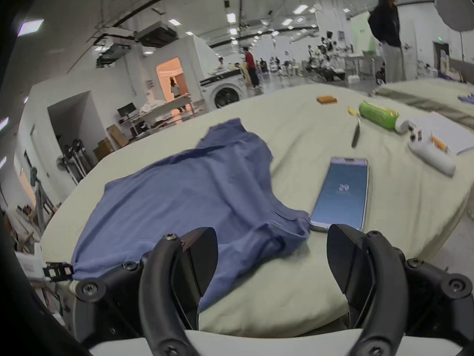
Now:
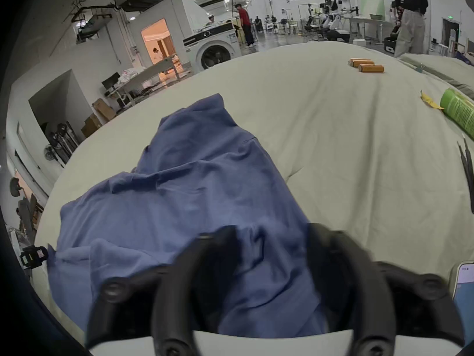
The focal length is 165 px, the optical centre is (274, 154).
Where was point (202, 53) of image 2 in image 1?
[215, 94]
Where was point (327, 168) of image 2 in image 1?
[282, 141]
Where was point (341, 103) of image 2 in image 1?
[298, 121]
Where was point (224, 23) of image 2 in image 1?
[234, 68]
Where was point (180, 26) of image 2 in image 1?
[192, 66]
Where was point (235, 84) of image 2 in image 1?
[245, 116]
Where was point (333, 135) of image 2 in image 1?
[288, 132]
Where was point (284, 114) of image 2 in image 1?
[269, 127]
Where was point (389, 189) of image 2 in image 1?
[305, 143]
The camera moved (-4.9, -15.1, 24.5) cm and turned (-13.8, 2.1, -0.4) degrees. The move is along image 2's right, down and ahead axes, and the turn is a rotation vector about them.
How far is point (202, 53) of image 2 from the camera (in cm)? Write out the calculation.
In image 1: (215, 94)
Lens distortion: too large to triangulate
Depth ≈ 152.1 cm
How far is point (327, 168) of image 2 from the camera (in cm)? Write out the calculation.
In image 1: (282, 141)
Lens distortion: small
Corrected for the turn = (282, 141) rotated by (13.8, -2.1, 0.4) degrees = (276, 99)
Shift in y = 99 - 168 = -69 px
Pixels from centre = 99 - 154 = -55 px
Depth = (focal length × move down - pixels from centre × move ahead) / shift = (165 × (-15.1) - (-55) × 24.5) / (-69) = (-2491.5 - (-1347.5)) / (-69) = -1144 / (-69) = 16.6 cm
